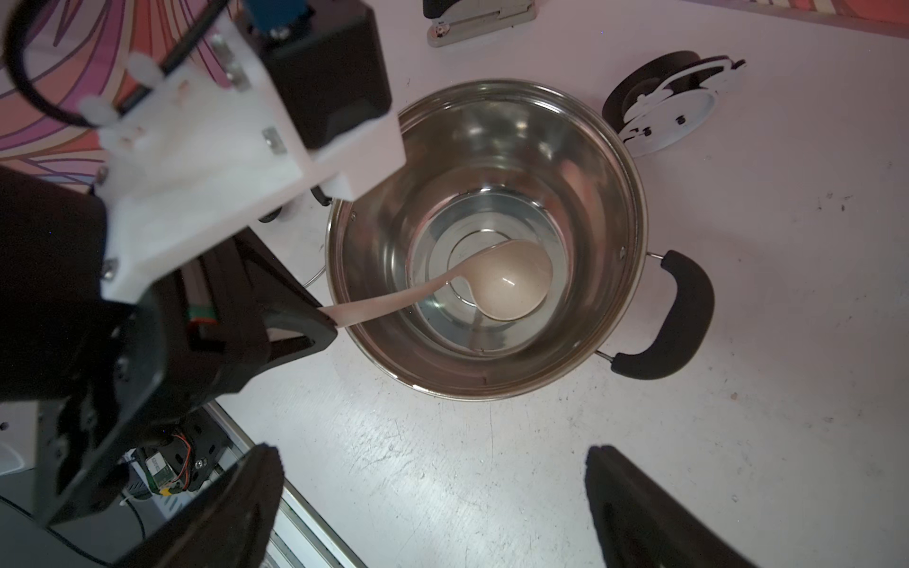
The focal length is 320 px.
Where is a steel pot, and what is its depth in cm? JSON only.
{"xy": [519, 166], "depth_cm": 34.1}
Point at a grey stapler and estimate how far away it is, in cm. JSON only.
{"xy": [462, 18], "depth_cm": 43.8}
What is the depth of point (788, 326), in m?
0.286
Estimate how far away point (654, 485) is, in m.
0.074
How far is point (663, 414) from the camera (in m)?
0.294
